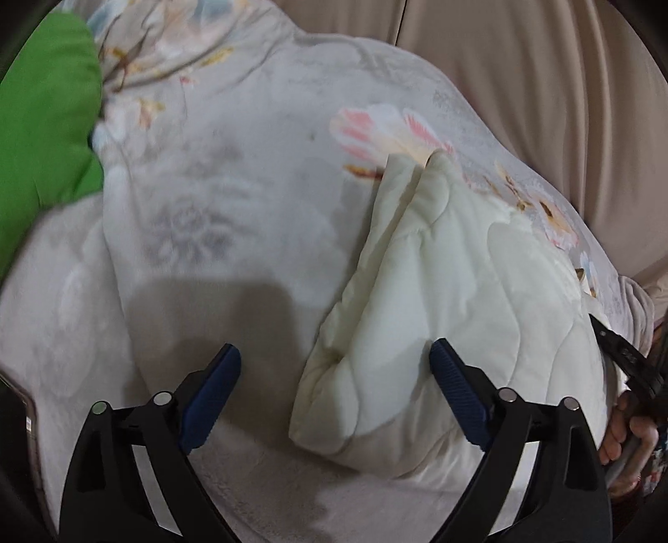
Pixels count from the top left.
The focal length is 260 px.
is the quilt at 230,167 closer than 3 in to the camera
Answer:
No.
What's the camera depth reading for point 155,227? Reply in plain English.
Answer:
Point 155,227 is at a depth of 5.4 in.
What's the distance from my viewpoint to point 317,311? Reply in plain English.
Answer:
Looking through the camera, point 317,311 is about 5.8 in away.
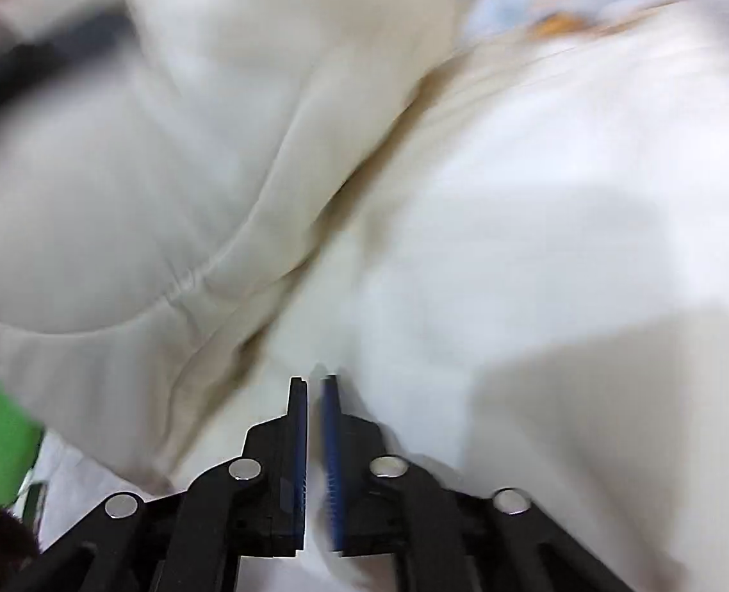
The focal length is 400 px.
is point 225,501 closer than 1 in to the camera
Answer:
No.
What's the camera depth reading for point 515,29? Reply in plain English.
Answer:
Point 515,29 is at a depth of 10.1 in.
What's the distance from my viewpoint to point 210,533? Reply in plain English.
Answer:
Looking through the camera, point 210,533 is about 2.3 in away.
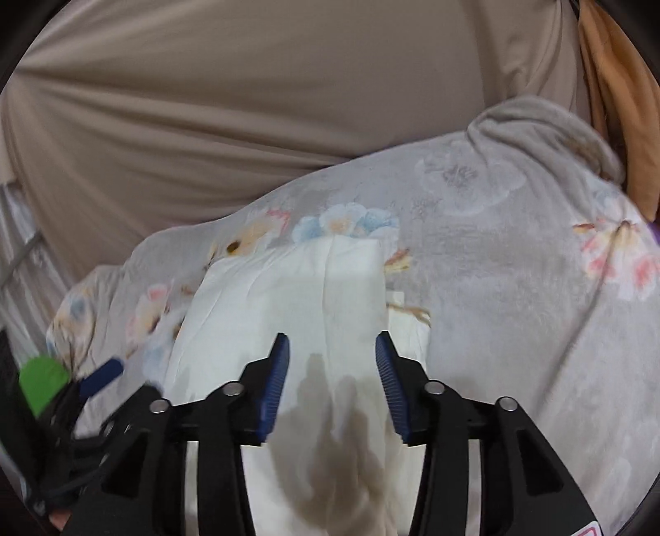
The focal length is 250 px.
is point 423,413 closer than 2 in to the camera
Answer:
No.
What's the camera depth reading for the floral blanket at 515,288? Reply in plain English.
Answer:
The floral blanket at 515,288 is at a depth of 9.6 in.
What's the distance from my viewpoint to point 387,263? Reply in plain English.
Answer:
Looking through the camera, point 387,263 is about 13.5 in away.
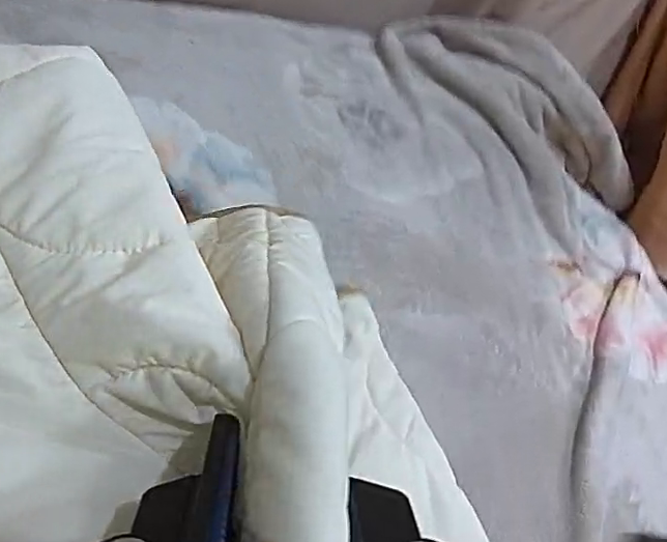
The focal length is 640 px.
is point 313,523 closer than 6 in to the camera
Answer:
Yes.
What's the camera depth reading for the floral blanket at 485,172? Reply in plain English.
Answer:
The floral blanket at 485,172 is at a depth of 24.0 in.
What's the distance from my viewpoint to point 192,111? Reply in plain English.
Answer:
Looking through the camera, point 192,111 is about 18.3 in away.
